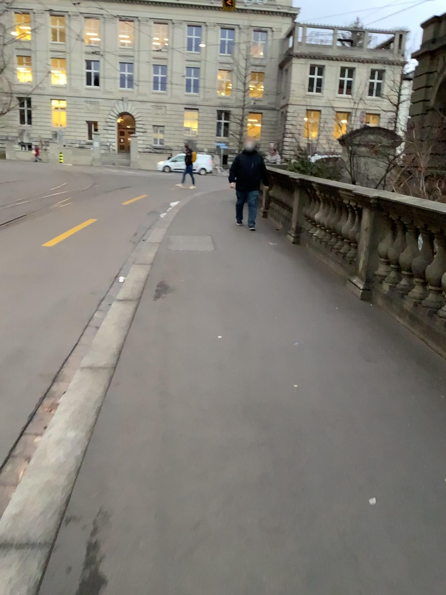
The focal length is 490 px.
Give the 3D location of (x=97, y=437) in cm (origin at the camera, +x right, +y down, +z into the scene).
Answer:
(-64, 75, 252)

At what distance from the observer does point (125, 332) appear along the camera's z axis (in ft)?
13.0

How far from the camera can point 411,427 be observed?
8.75 feet

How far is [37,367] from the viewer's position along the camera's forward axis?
11.4ft

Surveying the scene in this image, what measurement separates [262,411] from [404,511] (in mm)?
947

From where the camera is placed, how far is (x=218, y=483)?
2.20 metres

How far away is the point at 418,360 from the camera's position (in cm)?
355

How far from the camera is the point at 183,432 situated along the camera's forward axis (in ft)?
8.48

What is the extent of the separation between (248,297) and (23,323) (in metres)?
2.10

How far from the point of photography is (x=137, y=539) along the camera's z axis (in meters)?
1.86

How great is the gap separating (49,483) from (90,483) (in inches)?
7.3

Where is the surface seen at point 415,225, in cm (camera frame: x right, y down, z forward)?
(165, -56, 419)

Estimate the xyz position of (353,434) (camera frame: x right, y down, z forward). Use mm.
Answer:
(690, 757, 2588)

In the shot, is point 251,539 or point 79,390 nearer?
point 251,539

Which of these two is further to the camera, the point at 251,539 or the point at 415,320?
the point at 415,320

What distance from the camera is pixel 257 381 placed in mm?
3152

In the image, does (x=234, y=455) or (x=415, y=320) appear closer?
(x=234, y=455)

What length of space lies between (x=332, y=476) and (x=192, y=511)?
67cm

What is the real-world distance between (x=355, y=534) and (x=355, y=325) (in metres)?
2.45

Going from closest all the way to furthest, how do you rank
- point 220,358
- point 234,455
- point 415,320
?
point 234,455 < point 220,358 < point 415,320

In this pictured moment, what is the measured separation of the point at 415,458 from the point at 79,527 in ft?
5.22

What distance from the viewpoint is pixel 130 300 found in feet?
15.7

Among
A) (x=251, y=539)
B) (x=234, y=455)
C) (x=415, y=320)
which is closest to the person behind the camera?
(x=251, y=539)
